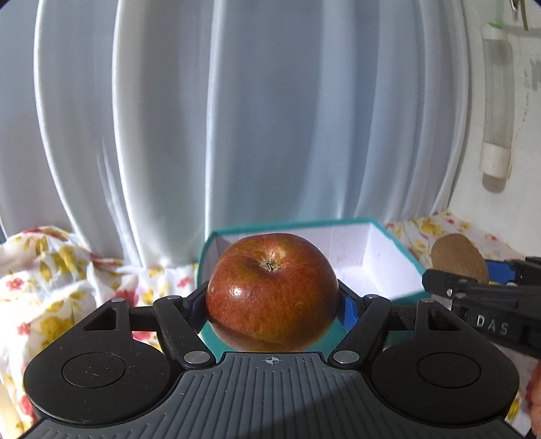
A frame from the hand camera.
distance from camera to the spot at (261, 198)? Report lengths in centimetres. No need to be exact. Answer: Looks like 49 cm.
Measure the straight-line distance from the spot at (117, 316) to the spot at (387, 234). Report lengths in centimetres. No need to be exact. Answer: About 40 cm.
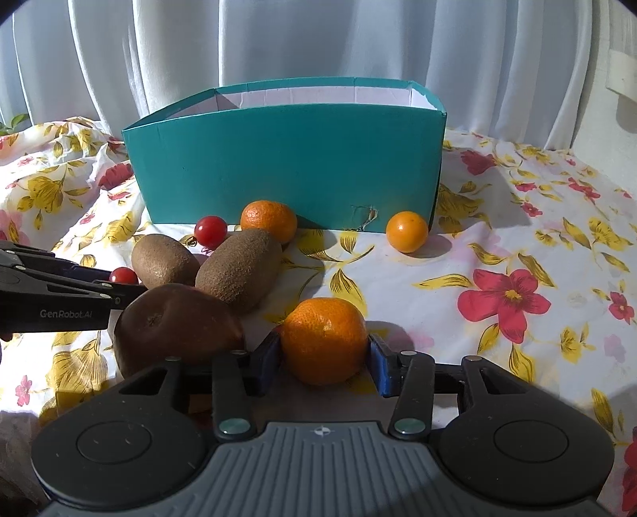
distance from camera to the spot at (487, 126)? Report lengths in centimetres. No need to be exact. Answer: Looks like 46 cm.
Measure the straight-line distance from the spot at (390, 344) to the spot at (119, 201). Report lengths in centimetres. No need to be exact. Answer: About 39 cm.
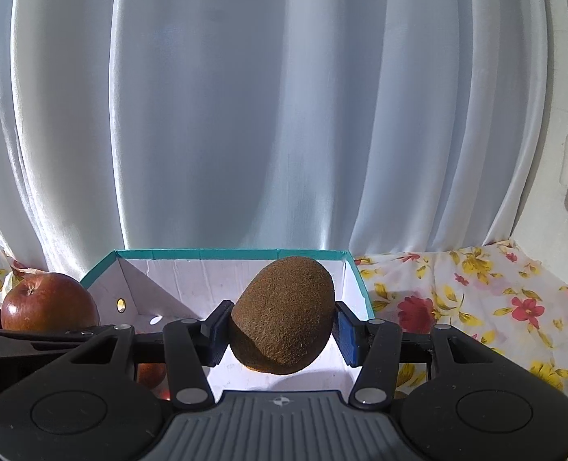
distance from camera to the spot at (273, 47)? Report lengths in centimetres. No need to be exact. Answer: Looks like 32 cm.
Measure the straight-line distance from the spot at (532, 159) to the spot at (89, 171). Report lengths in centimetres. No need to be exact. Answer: About 76 cm.
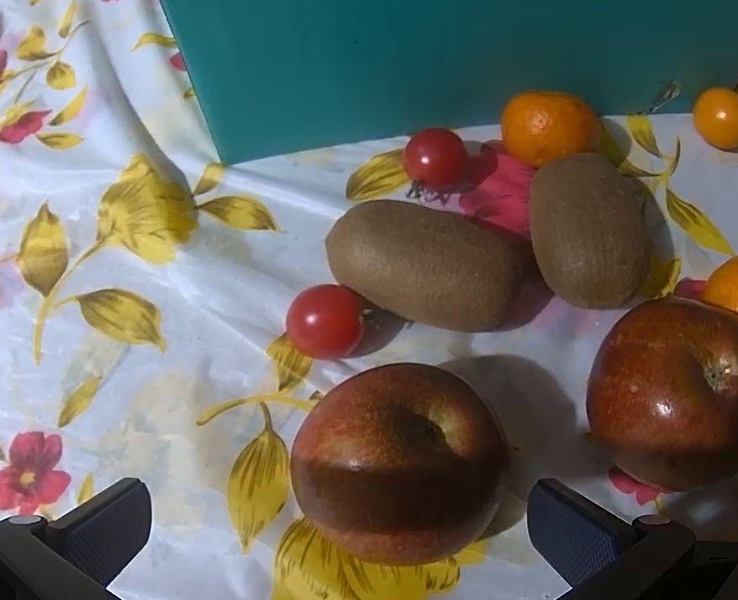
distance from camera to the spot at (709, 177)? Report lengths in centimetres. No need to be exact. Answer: Looks like 26 cm.
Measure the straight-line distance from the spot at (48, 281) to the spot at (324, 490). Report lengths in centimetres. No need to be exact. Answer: About 18 cm.
